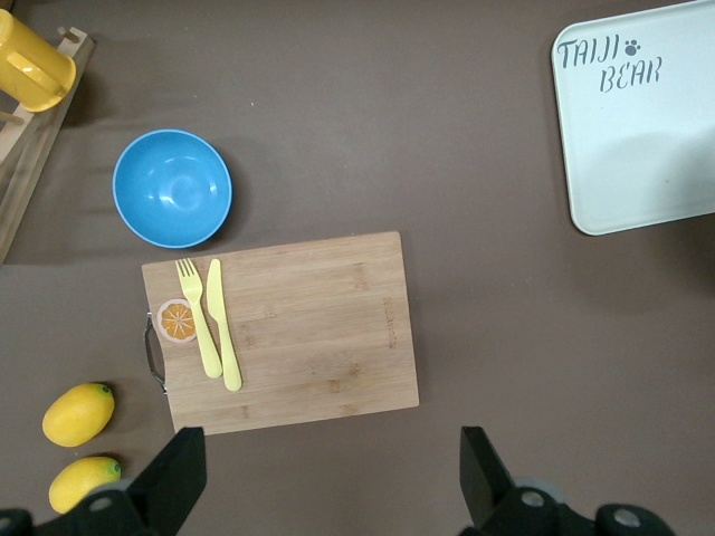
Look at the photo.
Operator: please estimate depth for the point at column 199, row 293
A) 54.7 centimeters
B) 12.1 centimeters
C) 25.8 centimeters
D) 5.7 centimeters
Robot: A)
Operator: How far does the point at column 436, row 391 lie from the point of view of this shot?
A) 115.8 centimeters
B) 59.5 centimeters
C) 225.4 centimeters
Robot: B)
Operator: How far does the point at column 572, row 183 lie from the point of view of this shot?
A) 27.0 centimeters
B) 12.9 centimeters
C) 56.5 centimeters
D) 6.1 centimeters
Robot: C)
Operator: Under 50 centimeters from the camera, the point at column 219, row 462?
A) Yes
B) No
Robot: B)
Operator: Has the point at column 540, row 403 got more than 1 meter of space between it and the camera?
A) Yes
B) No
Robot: B)
